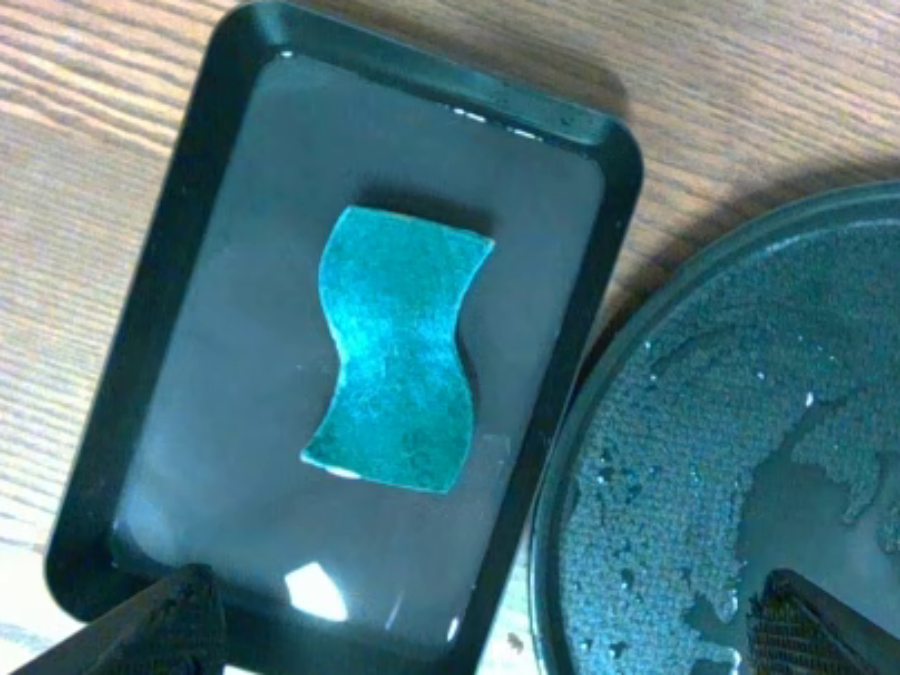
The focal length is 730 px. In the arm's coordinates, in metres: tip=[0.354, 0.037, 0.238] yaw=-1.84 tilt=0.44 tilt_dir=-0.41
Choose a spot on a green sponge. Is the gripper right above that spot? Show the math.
Green sponge: at (402, 261)
Going straight down, the gripper lands at: (451, 420)
Error right in the picture ≈ -0.022 m
Error up in the picture ≈ 0.068 m
Picture right, in the arm's axes = (cos(yaw), sin(yaw)) = (cos(-1.84), sin(-1.84)) = (-0.266, -0.964)
Picture up, in the arm's axes = (-sin(yaw), cos(yaw)) = (0.964, -0.266)
Move = error right × picture right + error up × picture up = -0.022 × (-0.266, -0.964) + 0.068 × (0.964, -0.266) = (0.071, 0.003) m
Target = tip + move = (0.354, 0.037) + (0.071, 0.003) = (0.425, 0.040) m
Distance to move = √(0.071² + 0.003²) = 0.071 m
Lined up (within 0.02 m)? 0.071 ≥ 0.02, so no
